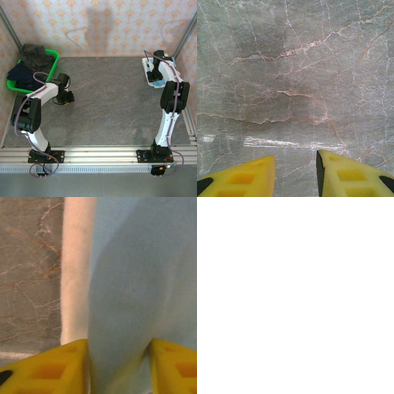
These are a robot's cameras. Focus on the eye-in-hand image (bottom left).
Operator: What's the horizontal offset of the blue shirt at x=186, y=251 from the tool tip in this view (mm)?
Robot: Best guess: 39 mm right.
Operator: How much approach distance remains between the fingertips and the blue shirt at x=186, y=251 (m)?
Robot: Roughly 0.047 m.
